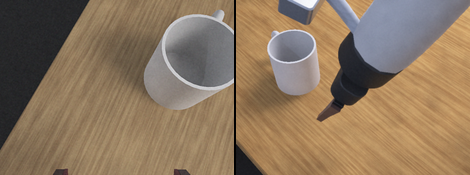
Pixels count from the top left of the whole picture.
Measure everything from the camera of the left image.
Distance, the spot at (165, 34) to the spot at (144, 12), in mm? My estimate is 119 mm.
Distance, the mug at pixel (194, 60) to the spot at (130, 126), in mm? My estimate is 121 mm.
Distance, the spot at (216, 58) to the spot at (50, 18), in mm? My estimate is 1207 mm.
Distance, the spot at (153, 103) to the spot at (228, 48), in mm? My estimate is 102 mm.
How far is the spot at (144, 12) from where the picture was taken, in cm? The spot at (144, 12) sits about 31.8 cm away.
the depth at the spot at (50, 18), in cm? Close to 128.7 cm.
